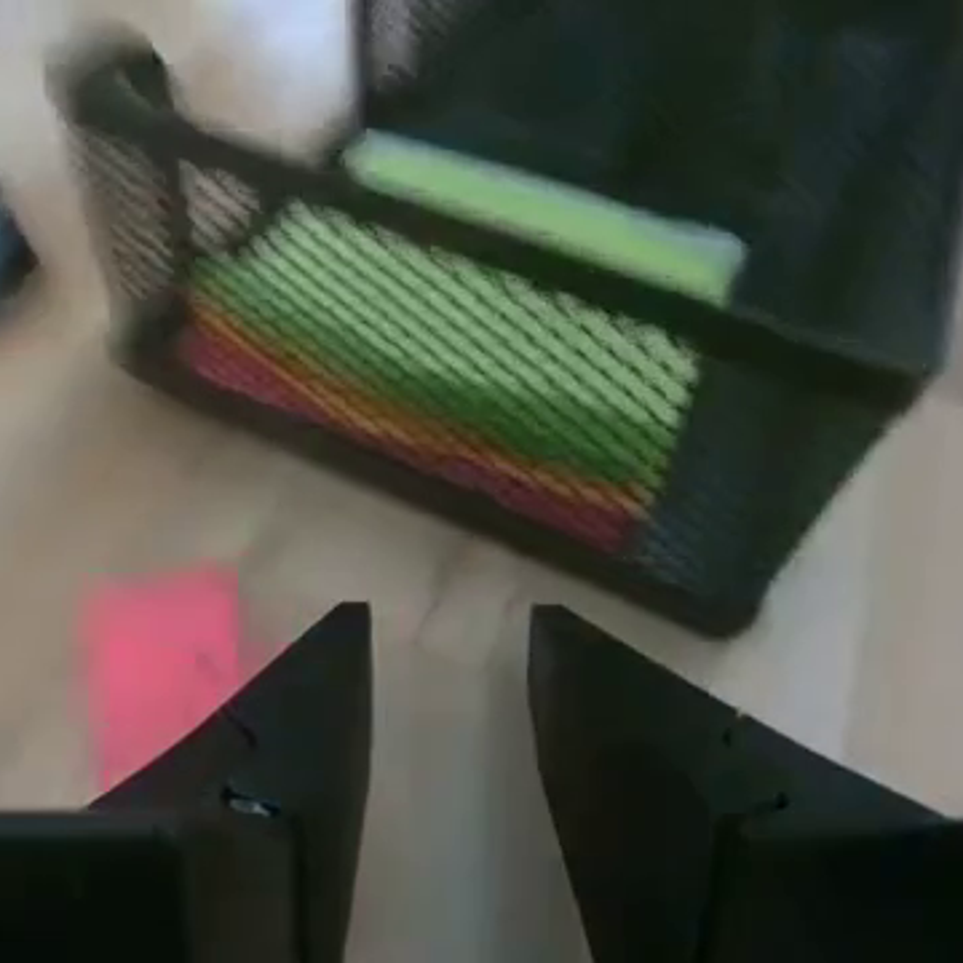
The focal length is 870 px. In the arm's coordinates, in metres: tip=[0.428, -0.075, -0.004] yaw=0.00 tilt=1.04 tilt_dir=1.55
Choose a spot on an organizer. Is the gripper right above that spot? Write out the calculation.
Organizer: at (624, 410)
Spot straight below the gripper: (438, 683)
Error right in the image ≈ 0.020 m
Error up in the image ≈ 0.019 m
Image right, in the arm's axes = (cos(yaw), sin(yaw)) = (cos(0.00), sin(0.00)) = (1.000, 0.000)
Image up, in the arm's axes = (-sin(yaw), cos(yaw)) = (0.000, 1.000)
Move = error right · image right + error up · image up = 0.020 · (1.000, 0.000) + 0.019 · (0.000, 1.000) = (0.020, 0.019) m
Target = tip + move = (0.428, -0.075) + (0.020, 0.019) = (0.448, -0.056) m
Distance to move = √(0.020² + 0.019²) = 0.028 m
Lined up (within 0.02 m)? 0.028 ≥ 0.02, so no
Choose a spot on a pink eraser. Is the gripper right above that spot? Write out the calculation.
Pink eraser: at (161, 624)
Spot straight below the gripper: (438, 683)
Error right in the image ≈ -0.039 m
Error up in the image ≈ 0.006 m
Image right, in the arm's axes = (cos(yaw), sin(yaw)) = (cos(0.00), sin(0.00)) = (1.000, 0.000)
Image up, in the arm's axes = (-sin(yaw), cos(yaw)) = (0.000, 1.000)
Move = error right · image right + error up · image up = -0.039 · (1.000, 0.000) + 0.006 · (0.000, 1.000) = (-0.039, 0.006) m
Target = tip + move = (0.428, -0.075) + (-0.039, 0.006) = (0.389, -0.069) m
Distance to move = √((-0.039)² + 0.006²) = 0.039 m
Lined up (within 0.02 m)? 0.039 ≥ 0.02, so no
